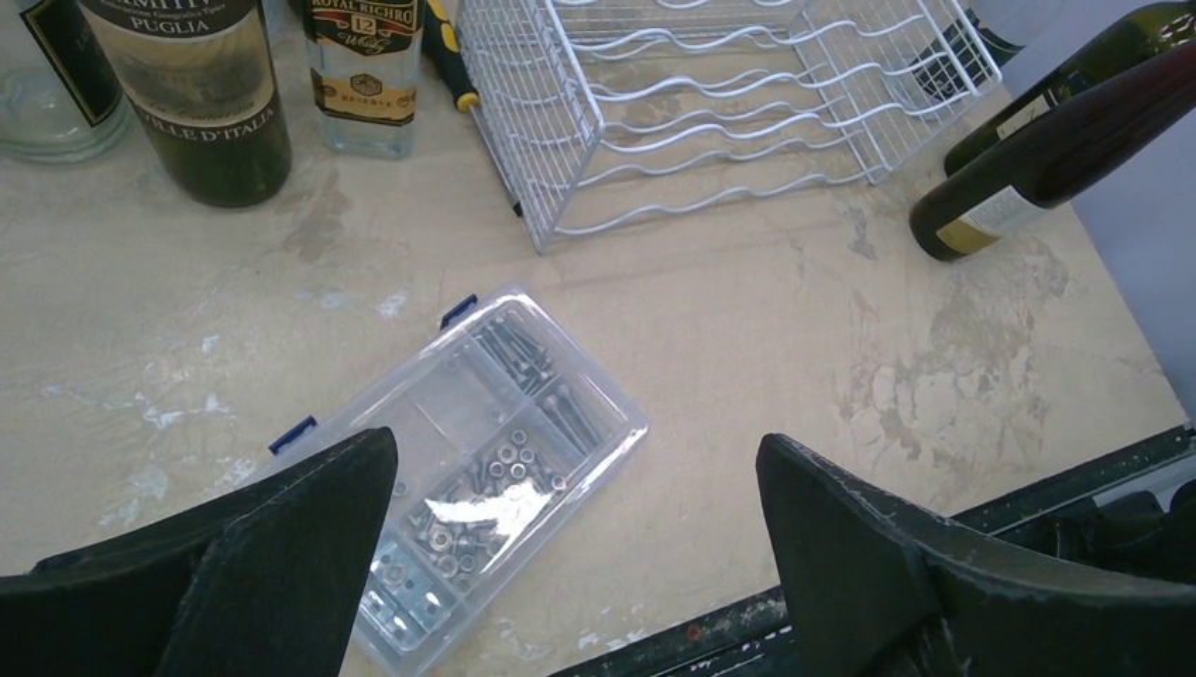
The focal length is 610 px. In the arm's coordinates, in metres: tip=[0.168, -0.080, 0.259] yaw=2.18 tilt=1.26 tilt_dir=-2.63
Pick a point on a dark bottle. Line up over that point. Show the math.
Dark bottle: at (185, 45)
Where the gripper would land: (460, 535)
Error right in the picture ≈ -0.157 m
Error up in the picture ≈ 0.191 m
Picture right, in the arm's axes = (cos(yaw), sin(yaw)) = (cos(2.18), sin(2.18)) = (-0.572, 0.820)
Picture up, in the arm's axes = (-sin(yaw), cos(yaw)) = (-0.820, -0.572)
Move = error right * picture right + error up * picture up = -0.157 * (-0.572, 0.820) + 0.191 * (-0.820, -0.572) = (-0.067, -0.238) m
Goal = tip + move = (0.168, -0.080) + (-0.067, -0.238) = (0.101, -0.318) m
Length of the move = sqrt((-0.067)^2 + (-0.238)^2) = 0.247 m
Lined up already (within 0.02 m)? 0.247 >= 0.02, so no
